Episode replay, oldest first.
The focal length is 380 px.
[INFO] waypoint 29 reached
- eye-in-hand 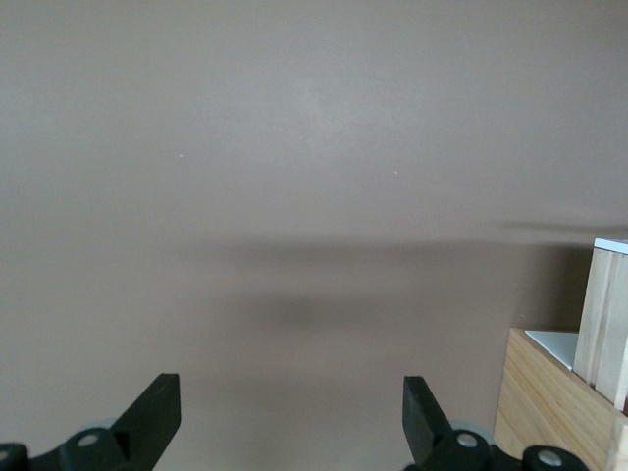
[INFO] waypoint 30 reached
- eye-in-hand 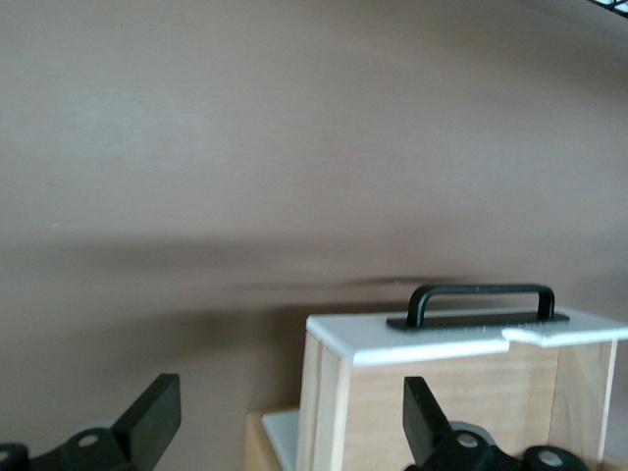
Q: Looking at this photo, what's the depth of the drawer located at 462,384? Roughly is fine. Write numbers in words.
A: three hundred eighty-nine millimetres
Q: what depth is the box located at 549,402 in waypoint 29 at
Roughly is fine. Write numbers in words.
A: four hundred thirty-one millimetres
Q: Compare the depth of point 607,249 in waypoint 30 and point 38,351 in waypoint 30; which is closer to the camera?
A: point 38,351 in waypoint 30
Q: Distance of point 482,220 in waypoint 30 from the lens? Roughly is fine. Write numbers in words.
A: five hundred seventeen millimetres
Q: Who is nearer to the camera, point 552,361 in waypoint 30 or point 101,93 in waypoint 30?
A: point 101,93 in waypoint 30
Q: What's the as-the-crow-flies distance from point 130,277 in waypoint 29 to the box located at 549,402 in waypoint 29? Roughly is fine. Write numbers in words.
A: five hundred forty-five millimetres
